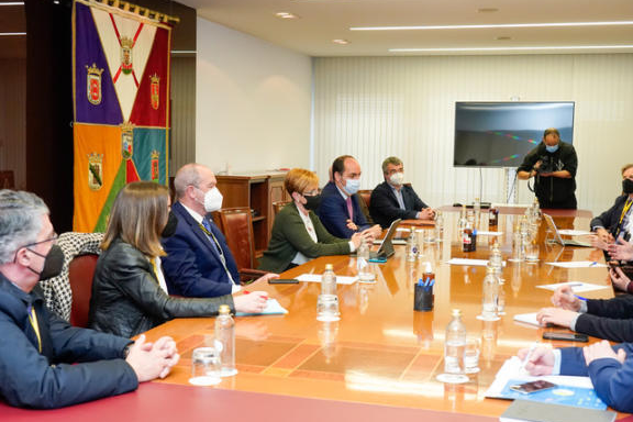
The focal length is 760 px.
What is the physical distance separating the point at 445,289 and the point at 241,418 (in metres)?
2.01

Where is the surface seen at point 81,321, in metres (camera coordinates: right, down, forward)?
(-1.05, 0.50, 3.42)

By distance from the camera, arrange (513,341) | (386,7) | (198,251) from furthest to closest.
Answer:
(386,7)
(198,251)
(513,341)

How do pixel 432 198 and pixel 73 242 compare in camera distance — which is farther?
pixel 432 198

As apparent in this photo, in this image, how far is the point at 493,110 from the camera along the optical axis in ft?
38.2

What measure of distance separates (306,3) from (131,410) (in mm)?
6501

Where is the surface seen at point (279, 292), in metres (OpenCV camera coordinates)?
(-0.17, 0.38, 3.58)

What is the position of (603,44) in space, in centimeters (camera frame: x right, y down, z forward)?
(400, -231, 1066)

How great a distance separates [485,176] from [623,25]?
12.5ft

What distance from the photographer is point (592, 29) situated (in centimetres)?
928

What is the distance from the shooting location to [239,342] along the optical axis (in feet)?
8.65

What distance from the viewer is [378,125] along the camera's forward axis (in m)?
12.7

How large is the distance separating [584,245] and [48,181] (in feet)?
13.6

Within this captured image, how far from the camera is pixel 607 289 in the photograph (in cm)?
383

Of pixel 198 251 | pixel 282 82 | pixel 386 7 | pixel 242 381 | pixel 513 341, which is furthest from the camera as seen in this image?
pixel 282 82

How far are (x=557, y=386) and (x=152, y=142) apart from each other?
5792mm

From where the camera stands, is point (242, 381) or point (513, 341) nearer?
point (242, 381)

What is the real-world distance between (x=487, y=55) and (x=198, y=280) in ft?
30.3

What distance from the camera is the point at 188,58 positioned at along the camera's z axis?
822 cm

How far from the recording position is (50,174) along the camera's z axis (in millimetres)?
6077

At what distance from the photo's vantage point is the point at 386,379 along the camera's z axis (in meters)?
2.22

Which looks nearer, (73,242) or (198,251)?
(73,242)

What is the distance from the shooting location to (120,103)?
6742 mm
